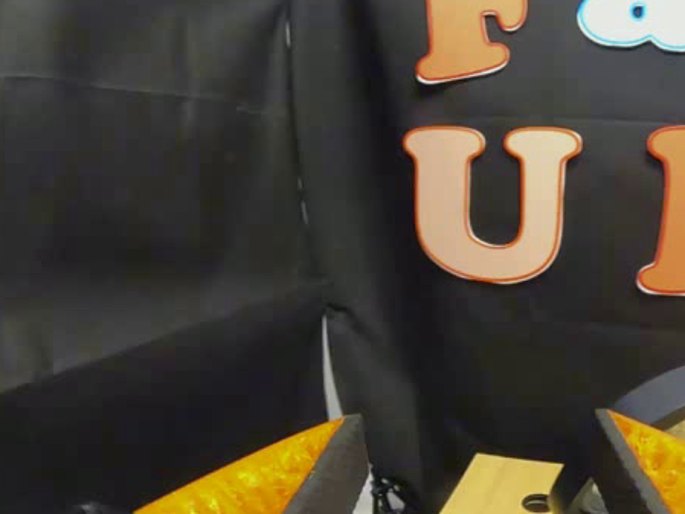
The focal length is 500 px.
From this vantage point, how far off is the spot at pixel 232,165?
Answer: roughly 82.3 cm
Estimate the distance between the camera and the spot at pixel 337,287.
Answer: roughly 102.9 cm
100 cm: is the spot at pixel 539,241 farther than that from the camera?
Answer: no
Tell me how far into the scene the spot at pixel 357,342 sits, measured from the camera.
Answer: roughly 105.6 cm
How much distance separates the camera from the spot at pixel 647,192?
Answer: roughly 64.6 cm
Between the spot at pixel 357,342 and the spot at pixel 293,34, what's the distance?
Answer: roughly 76.4 cm
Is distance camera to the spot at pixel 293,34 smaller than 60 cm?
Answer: no
